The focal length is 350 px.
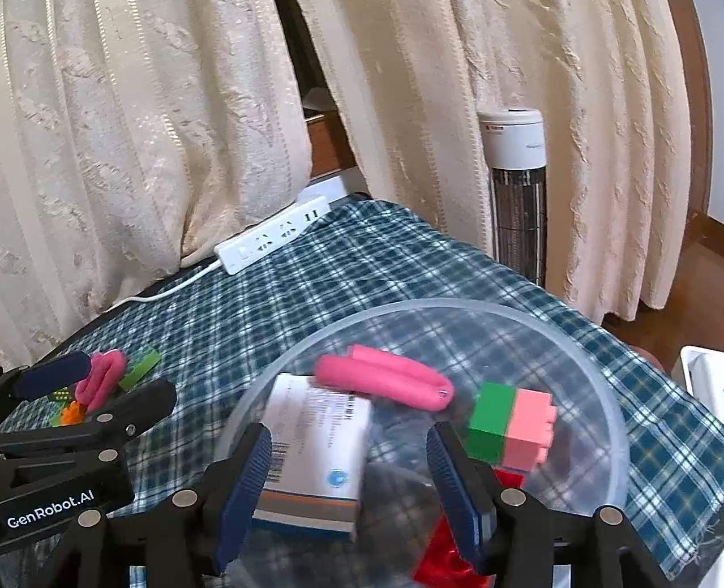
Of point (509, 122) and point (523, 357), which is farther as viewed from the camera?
point (509, 122)

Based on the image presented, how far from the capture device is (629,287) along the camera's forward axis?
38.35 inches

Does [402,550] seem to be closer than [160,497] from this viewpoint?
Yes

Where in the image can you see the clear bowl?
(599, 394)

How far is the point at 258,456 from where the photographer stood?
0.095 metres

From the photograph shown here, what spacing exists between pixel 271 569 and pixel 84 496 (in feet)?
0.377

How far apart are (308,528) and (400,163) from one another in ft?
1.881

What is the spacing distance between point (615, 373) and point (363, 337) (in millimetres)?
184

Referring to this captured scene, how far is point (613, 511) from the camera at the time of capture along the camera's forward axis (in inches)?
2.26

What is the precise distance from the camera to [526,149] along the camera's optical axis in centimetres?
49.6

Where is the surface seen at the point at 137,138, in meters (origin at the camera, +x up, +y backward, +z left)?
(0.238, -0.395, 0.318)

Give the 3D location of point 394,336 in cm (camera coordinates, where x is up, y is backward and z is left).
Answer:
(-3.2, -26.5, -2.5)

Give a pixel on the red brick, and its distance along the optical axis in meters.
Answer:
(449, 563), 0.110 meters

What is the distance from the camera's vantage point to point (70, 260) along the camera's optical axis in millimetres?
456

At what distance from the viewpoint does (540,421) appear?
0.147m

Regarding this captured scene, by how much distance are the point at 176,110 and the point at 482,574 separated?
0.608 m

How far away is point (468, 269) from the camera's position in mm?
326

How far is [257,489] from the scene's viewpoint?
90 millimetres

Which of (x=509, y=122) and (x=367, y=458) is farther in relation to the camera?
(x=509, y=122)
